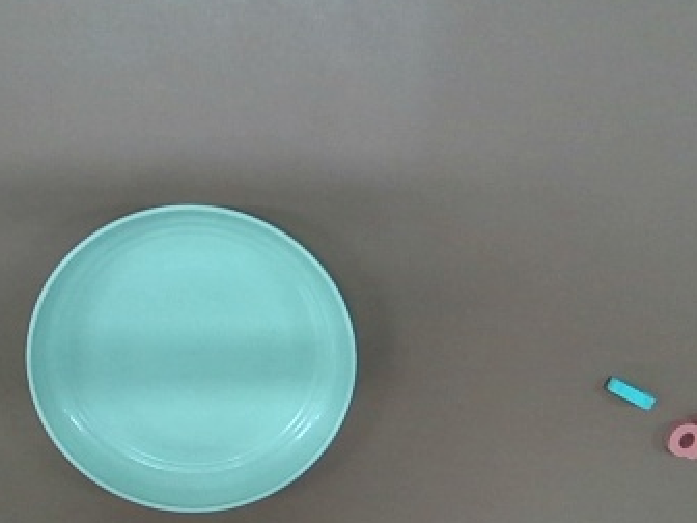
The span of the green plate from edge to edge is twenty centimetres.
As far as I can tell, the green plate is fifty-one centimetres from the camera.
